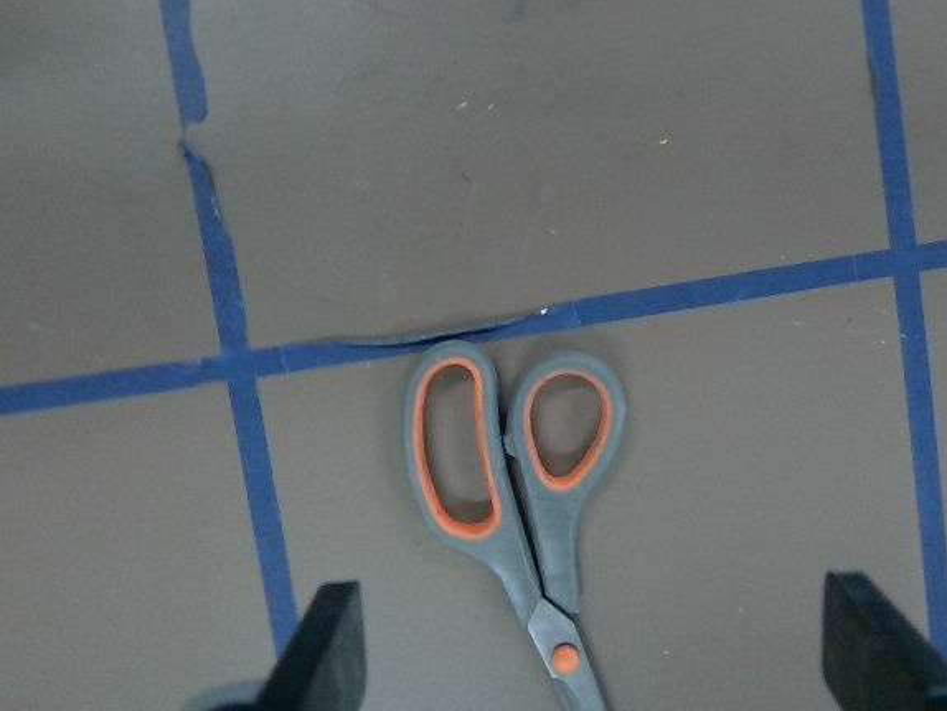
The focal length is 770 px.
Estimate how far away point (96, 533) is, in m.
0.26
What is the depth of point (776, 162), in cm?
27.1
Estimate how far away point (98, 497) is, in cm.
26.4
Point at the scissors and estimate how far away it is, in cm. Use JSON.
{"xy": [537, 513], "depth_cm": 26.7}
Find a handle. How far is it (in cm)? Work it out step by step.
Position in the image: (497, 541)
Edge pixels: (416, 497), (508, 478)
Size in pixels = sqrt((508 - 416)^2 + (497 - 478)^2) = 94 px
True size ≈ 3.2 cm
Depth = focal length * true size / size in pixels = 770 * 3.2 / 94 = 26.2 cm
